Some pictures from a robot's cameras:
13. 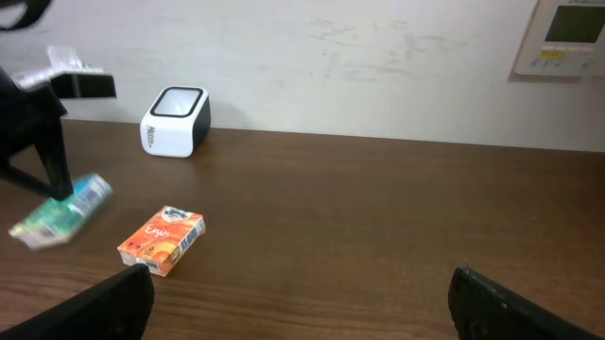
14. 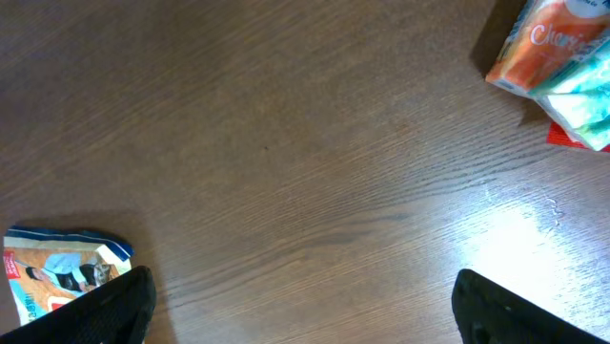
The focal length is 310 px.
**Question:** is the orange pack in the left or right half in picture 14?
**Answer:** right

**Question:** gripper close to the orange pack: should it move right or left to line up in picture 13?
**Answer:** left

